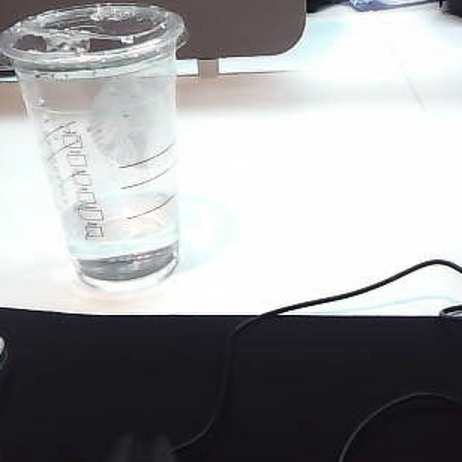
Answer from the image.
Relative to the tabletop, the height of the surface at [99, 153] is 0.090 meters.
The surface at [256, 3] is 0.082 meters above the tabletop.
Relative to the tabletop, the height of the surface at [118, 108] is 0.114 meters.
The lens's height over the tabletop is 0.231 meters.
